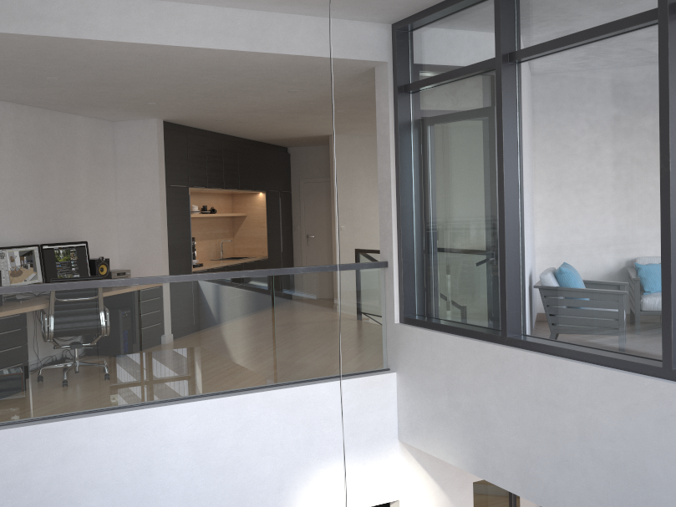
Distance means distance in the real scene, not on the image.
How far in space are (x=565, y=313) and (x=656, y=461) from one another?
1.04 m

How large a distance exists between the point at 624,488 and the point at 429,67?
328 cm

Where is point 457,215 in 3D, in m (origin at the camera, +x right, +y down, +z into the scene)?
(0.88, -0.28, 5.50)

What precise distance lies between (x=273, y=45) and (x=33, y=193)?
3497 mm

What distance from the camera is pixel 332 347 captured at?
587 cm

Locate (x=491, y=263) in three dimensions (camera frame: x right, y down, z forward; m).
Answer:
(1.07, 0.07, 5.20)

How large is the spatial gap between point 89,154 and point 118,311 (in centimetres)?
395

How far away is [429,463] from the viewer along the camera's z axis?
20.4 ft

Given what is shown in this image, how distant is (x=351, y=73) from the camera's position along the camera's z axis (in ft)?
20.9

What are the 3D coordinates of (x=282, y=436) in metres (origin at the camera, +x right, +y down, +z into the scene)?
(-0.42, 1.38, 5.58)

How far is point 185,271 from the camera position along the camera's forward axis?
9.36m

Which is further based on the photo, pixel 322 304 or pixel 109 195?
pixel 109 195

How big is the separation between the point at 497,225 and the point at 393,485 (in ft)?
7.79

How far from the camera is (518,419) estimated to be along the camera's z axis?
4.79 meters

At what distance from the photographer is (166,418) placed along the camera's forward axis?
5.15 metres

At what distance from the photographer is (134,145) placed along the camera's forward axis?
8.83 meters

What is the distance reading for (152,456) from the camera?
511 centimetres

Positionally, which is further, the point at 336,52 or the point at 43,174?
the point at 43,174

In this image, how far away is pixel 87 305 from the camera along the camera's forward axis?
4.97 meters

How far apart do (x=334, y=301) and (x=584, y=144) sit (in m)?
2.32

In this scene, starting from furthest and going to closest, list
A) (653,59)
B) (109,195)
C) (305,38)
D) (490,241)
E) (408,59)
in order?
(109,195) → (408,59) → (305,38) → (490,241) → (653,59)

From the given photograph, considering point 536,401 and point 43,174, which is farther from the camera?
point 43,174

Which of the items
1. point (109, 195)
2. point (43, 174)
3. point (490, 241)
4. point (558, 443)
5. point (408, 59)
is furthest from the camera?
point (109, 195)
